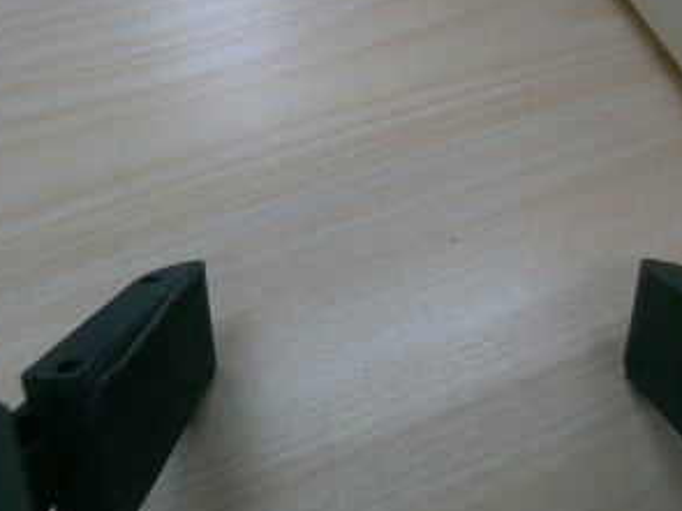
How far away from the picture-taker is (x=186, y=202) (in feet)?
0.407

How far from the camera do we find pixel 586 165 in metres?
0.123

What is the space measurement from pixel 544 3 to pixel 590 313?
0.105 metres

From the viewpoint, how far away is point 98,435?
0.061 meters

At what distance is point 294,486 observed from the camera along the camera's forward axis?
0.093m

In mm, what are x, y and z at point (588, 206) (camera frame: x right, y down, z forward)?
(60, -12, 117)

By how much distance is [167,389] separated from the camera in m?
0.075

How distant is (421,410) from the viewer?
0.097 meters

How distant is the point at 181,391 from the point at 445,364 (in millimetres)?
51

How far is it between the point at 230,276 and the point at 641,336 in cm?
8.3

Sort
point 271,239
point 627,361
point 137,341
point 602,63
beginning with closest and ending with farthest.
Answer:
point 137,341
point 627,361
point 271,239
point 602,63

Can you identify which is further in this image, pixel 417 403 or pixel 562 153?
pixel 562 153

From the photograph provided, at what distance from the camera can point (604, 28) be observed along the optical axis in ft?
0.478

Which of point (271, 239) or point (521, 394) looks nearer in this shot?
point (521, 394)

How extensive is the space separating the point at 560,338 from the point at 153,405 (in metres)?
0.078

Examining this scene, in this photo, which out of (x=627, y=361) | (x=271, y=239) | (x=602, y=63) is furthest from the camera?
(x=602, y=63)

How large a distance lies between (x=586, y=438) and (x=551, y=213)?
0.051m

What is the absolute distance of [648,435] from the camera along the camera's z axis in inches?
3.62

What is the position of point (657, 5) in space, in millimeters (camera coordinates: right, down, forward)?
(93, -73, 138)

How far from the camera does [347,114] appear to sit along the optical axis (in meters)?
0.135

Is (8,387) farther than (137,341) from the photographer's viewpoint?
Yes

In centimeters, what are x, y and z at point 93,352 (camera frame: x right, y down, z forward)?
(-3.0, 1.2, 6.4)

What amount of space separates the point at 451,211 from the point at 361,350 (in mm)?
40
